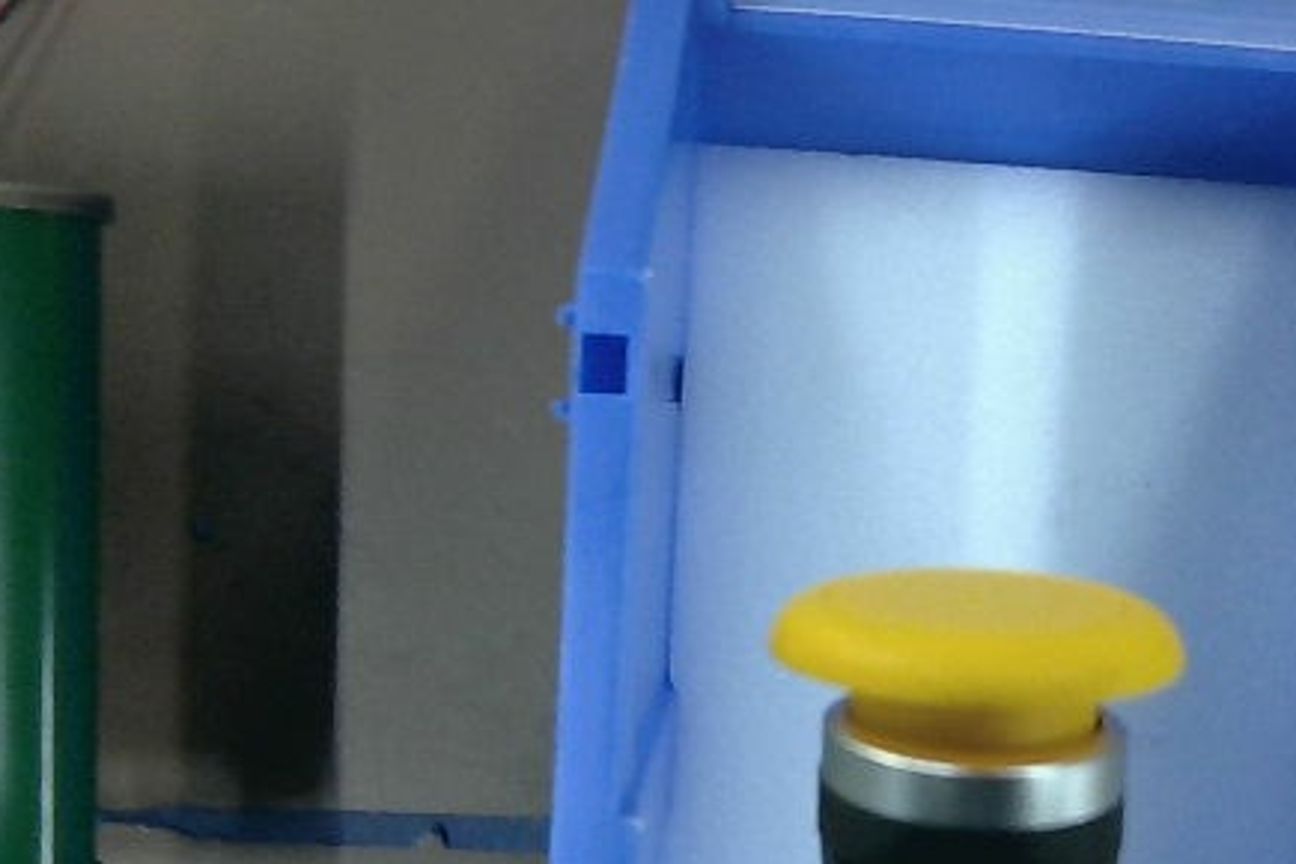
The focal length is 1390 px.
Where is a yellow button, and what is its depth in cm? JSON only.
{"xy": [969, 665], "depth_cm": 13.9}
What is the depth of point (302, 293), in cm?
36.9
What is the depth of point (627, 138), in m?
0.265
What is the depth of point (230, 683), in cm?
37.4
